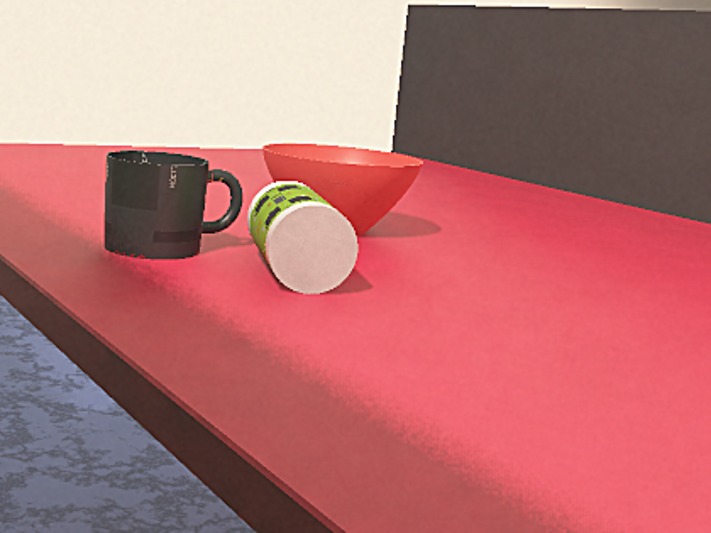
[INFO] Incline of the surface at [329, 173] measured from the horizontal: 70°
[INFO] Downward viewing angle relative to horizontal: 12°
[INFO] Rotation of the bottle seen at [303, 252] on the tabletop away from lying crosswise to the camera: 76°
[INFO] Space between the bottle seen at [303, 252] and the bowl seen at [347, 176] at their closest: 4 centimetres
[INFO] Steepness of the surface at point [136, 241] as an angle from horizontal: 88°
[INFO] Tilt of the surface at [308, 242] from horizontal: 90°
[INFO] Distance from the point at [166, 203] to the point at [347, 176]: 19 centimetres
